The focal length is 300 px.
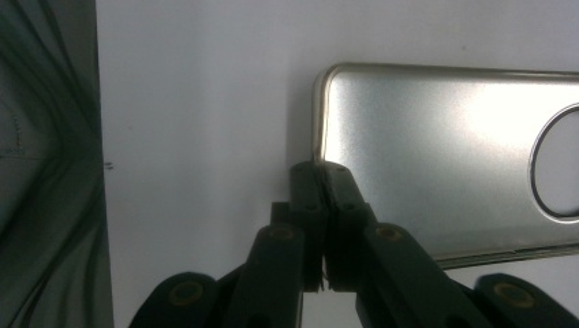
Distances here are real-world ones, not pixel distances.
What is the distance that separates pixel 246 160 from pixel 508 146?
10.5cm

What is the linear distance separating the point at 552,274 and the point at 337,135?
13.4cm

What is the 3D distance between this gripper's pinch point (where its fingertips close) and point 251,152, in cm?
2.8

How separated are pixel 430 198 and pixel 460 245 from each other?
0.094 feet

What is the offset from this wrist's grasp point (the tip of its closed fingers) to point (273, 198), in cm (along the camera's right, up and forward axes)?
(-1.5, -0.5, 1.0)

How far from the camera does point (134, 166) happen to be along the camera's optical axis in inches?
4.43

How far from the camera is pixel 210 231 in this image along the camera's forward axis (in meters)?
0.121

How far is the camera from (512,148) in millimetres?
119

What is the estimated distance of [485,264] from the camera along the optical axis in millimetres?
129

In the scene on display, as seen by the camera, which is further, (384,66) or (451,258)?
(451,258)

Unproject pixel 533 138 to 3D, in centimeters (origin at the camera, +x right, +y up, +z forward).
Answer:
(10.0, 1.1, 12.0)

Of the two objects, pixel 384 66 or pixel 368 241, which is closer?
pixel 368 241

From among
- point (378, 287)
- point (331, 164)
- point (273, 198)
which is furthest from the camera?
point (273, 198)

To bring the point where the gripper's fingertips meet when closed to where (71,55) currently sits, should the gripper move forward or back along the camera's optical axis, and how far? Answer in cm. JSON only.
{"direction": "forward", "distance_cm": 2.7}

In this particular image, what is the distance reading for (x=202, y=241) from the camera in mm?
121

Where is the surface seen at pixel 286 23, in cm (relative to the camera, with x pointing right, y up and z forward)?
(-0.1, 5.5, 11.4)

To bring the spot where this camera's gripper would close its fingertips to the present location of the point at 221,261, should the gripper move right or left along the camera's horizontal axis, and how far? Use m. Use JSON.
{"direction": "left", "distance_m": 0.037}

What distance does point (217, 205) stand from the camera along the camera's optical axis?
0.120m

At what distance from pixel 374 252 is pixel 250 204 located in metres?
0.067

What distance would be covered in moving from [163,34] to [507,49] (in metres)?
0.143

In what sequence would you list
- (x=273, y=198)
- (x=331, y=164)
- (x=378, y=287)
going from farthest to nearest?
1. (x=273, y=198)
2. (x=331, y=164)
3. (x=378, y=287)

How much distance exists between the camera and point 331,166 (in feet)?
0.315

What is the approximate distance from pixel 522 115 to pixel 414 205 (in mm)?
57

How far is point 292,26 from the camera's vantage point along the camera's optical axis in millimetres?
115

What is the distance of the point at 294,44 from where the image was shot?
11.6 centimetres

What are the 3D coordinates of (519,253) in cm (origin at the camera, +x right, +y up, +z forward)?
(10.3, -3.9, 13.2)

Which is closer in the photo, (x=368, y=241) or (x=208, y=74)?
(x=368, y=241)
